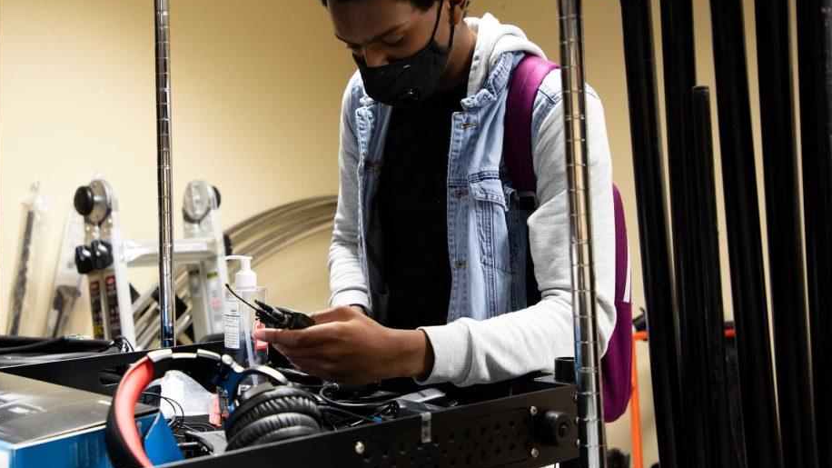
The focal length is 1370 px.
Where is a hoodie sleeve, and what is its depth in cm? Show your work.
Pixel: (549, 268)
Endpoints: (489, 382), (599, 100)
Size in pixels = sqrt((599 - 489)^2 + (382 - 100)^2) = 303 px
Actual size ≈ 36.3 cm
Distance = focal length * actual size / size in pixels = 1370 * 36.3 / 303 = 164.1 cm
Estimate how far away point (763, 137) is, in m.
1.600
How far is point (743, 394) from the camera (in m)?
1.609
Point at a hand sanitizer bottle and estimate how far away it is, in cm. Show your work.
Pixel: (243, 317)
Endpoints: (242, 254), (244, 387)
Size in pixels = sqrt((244 - 242)^2 + (387 - 254)^2) = 133 px
Actual size ≈ 15.9 cm
Distance = focal length * actual size / size in pixels = 1370 * 15.9 / 133 = 163.8 cm
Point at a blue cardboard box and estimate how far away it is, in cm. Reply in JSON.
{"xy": [54, 432], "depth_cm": 129.3}
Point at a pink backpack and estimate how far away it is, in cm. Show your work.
Pixel: (526, 189)
Endpoints: (512, 72), (627, 402)
Size in pixels = sqrt((627 - 512)^2 + (402 - 72)^2) = 349 px
Actual size ≈ 45.5 cm
Distance = focal length * actual size / size in pixels = 1370 * 45.5 / 349 = 178.6 cm
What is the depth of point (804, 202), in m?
1.548
